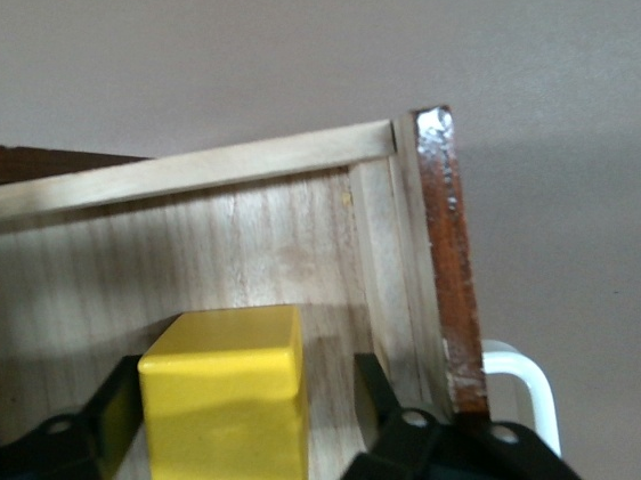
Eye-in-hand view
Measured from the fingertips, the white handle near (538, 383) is 0.099m away.
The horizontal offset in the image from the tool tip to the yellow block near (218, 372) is 0.008m left.
